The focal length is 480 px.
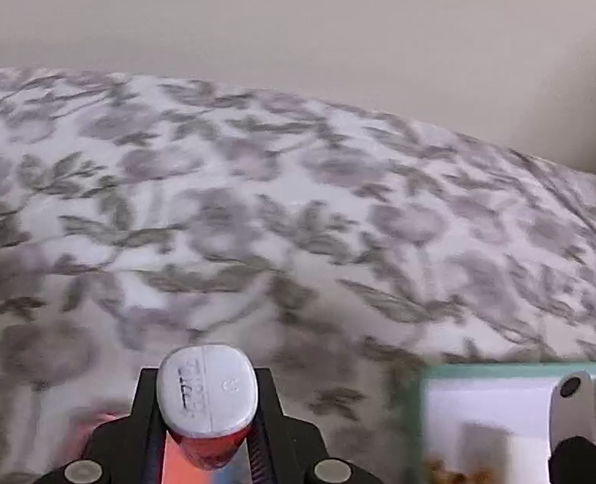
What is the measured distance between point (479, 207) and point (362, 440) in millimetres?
253

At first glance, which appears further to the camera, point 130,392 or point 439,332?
point 439,332

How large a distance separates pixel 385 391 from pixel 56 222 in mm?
261

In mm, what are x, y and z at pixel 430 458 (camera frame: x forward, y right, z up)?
(252, 83, -124)

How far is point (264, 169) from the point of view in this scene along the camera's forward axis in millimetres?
396

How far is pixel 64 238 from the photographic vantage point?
1.004 feet

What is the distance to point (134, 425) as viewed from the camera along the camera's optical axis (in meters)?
0.09

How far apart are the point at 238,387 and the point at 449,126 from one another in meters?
0.49

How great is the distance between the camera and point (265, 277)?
316 millimetres

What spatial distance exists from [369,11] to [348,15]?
2.2 cm

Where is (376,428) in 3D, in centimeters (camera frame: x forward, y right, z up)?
(26.5, 5.0, -10.9)

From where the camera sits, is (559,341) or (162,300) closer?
(162,300)

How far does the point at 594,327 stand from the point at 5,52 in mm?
684

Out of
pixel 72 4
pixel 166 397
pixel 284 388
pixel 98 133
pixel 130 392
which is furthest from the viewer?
pixel 72 4

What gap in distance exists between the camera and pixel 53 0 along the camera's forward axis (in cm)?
42.1

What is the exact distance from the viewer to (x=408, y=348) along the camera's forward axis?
0.30m

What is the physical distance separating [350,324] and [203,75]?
32.2 centimetres

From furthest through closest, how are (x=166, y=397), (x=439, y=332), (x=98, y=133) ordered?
1. (x=98, y=133)
2. (x=439, y=332)
3. (x=166, y=397)

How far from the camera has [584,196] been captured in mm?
481

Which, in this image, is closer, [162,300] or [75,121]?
[162,300]

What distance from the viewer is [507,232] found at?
404mm

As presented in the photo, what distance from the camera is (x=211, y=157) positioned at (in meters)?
0.39

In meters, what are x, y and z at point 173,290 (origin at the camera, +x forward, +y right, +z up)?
(0.297, -0.080, -0.032)
